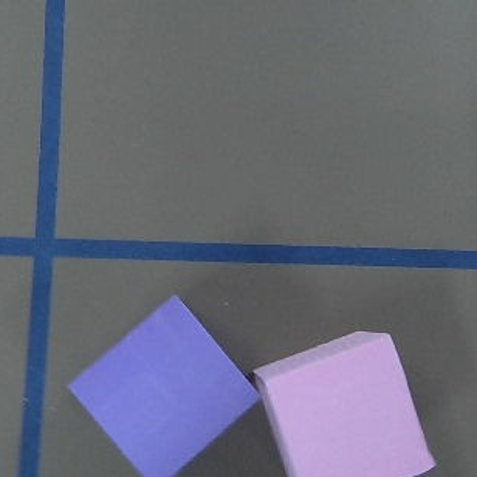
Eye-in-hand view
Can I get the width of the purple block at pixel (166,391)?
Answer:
approx. 5.4 centimeters
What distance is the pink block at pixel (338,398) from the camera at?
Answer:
approx. 28.3 centimeters
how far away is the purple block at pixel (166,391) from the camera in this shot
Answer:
approx. 28.4 centimeters
